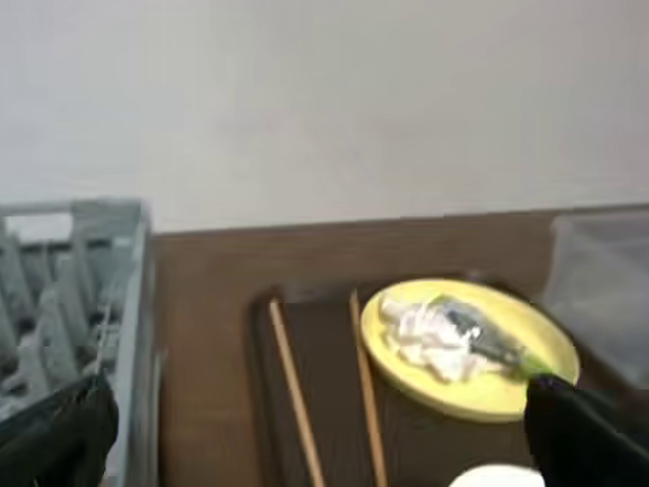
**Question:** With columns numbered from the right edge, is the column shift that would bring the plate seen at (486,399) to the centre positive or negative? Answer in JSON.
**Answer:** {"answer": "positive"}

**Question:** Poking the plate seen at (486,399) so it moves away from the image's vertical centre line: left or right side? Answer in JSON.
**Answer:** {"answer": "left"}

